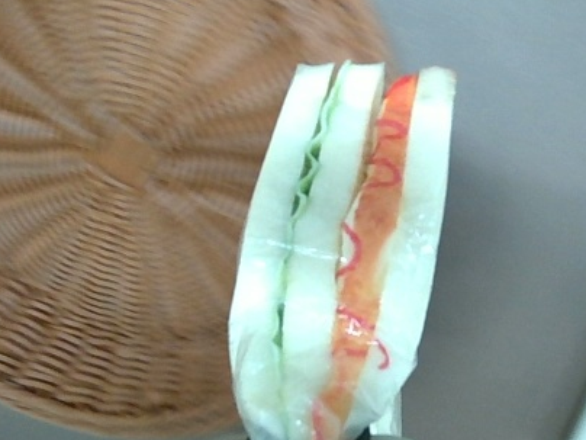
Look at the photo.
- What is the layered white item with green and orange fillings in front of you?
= A wrapped sandwich
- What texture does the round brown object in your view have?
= It has a woven wicker texture with strands spreading out from its center.
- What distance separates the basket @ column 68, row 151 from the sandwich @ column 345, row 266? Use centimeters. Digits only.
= 24.1
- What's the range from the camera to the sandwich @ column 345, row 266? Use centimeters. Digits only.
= 13.3
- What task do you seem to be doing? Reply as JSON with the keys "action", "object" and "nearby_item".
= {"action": "moving or holding", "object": "sandwich", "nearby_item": "wicker basket"}
